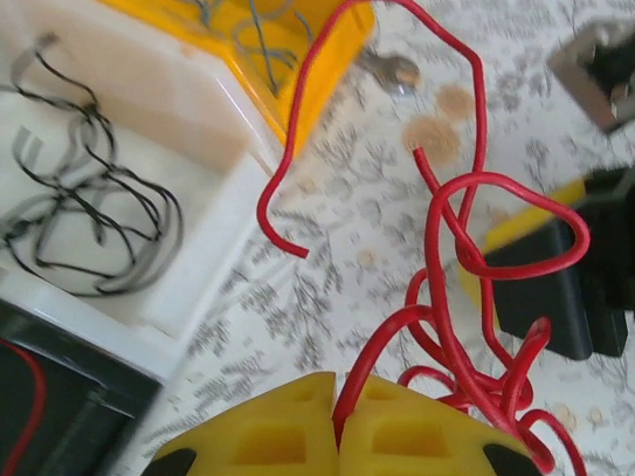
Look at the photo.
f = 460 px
Question: What distance is there between the yellow plastic bin @ (317, 66) and the white plastic bin @ (214, 240) in mm? No need to be exact. Number only.
Answer: 114

Question: Can you see whether the floral tablecloth @ (351, 218) or pixel (630, 204) is farther from the camera?
Answer: floral tablecloth @ (351, 218)

Question: Tell me the distance between pixel (28, 229) and the floral tablecloth @ (351, 218). Answer in mm. No need to be exact. Number only.
Answer: 168

Question: If I drew a straight line from pixel (630, 204) to pixel (135, 328), how long would it be in mm? No need to be exact. Number only.
Answer: 191

Question: Does the camera see the white plastic bin @ (214, 240) from a shorter distance than the yellow plastic bin @ (317, 66)?
Answer: Yes

